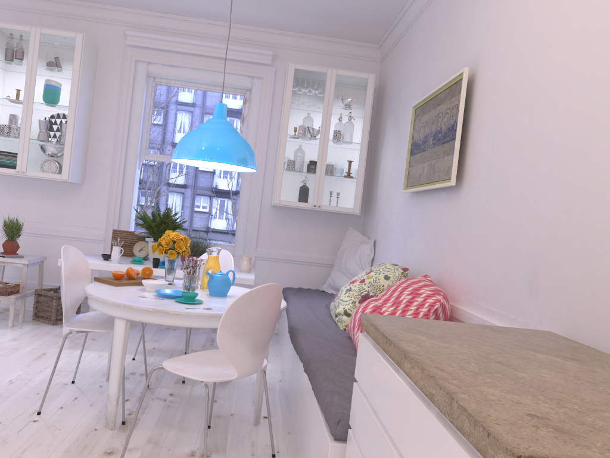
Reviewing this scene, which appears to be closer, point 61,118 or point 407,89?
point 407,89

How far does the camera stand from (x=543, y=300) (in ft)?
6.34

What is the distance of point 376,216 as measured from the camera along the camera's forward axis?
4783 millimetres

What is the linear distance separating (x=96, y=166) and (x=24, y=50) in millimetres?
1142

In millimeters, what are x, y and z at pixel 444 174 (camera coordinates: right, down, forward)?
(776, -303, 2935)

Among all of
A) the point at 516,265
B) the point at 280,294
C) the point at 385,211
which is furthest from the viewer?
the point at 385,211

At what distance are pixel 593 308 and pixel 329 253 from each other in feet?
12.1

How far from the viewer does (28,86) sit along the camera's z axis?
181 inches

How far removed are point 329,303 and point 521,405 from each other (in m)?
3.32

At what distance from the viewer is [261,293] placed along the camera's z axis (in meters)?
2.19

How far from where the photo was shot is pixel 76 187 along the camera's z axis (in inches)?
199

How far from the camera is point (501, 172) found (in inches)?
94.0

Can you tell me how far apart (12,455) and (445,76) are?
3040 mm

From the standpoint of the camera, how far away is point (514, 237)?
7.20 ft

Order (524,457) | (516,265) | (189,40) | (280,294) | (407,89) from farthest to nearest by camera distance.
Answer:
(189,40), (407,89), (280,294), (516,265), (524,457)

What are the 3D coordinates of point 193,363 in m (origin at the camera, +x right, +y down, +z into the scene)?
(-0.50, 0.60, 2.36)

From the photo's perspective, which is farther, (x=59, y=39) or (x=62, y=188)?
(x=62, y=188)

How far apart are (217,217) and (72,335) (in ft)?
14.5

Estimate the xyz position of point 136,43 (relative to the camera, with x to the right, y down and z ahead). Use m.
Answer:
(-1.59, -1.74, 4.97)

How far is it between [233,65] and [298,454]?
3.78m

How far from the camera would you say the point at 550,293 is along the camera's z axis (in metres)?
1.90

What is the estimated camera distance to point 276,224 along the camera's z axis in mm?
5230

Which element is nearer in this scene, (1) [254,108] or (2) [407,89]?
(2) [407,89]
